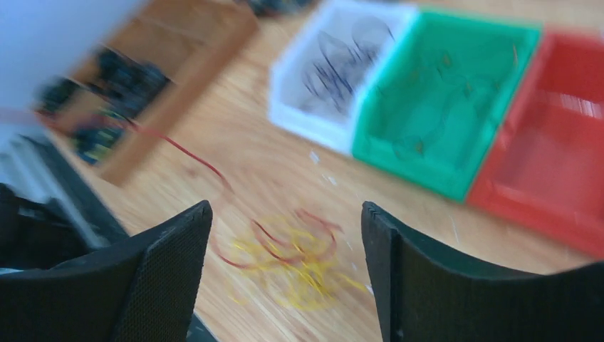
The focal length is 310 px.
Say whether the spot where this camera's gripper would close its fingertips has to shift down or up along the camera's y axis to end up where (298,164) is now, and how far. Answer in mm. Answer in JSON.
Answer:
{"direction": "up", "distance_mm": 25}

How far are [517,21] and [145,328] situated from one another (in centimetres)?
51.9

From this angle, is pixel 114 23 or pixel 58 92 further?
pixel 114 23

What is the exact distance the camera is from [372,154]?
326 millimetres

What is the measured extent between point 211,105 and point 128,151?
0.454 ft

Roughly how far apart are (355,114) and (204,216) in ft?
0.737

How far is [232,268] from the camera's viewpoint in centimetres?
34.9

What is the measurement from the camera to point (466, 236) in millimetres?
300

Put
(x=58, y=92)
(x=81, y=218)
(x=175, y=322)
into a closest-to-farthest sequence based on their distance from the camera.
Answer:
(x=175, y=322), (x=81, y=218), (x=58, y=92)

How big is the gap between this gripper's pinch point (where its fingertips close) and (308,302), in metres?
0.200

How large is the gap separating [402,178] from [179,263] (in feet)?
0.940

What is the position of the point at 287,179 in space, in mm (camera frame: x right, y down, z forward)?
(-15, 13, 385)

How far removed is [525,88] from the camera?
0.885ft

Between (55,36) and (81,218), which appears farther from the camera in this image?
(55,36)

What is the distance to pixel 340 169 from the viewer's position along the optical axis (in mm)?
371

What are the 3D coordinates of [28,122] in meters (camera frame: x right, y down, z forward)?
(-0.521, -0.089, 0.583)

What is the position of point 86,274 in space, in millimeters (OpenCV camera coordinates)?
(-43, 21, 62)

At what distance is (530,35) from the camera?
29.4cm

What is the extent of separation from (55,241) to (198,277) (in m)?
0.378

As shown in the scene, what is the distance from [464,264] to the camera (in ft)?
0.243

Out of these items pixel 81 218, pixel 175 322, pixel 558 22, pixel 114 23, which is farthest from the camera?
pixel 114 23

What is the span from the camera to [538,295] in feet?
0.144

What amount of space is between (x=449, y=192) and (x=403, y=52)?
155 mm

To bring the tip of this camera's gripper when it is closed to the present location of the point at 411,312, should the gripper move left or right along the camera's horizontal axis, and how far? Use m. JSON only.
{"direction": "right", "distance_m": 0.037}

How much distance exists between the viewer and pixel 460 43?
341 millimetres

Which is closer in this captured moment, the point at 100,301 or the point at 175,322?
the point at 100,301

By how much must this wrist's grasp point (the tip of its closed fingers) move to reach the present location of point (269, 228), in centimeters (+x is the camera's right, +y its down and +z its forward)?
(-2.9, 5.0, 21.2)
